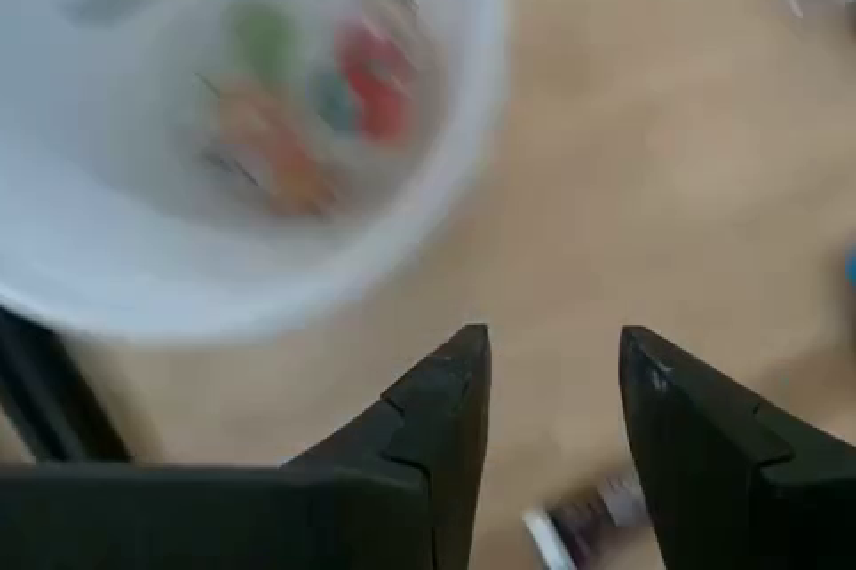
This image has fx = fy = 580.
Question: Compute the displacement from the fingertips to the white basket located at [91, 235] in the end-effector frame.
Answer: 123 mm to the left, 8 mm up, 49 mm forward.

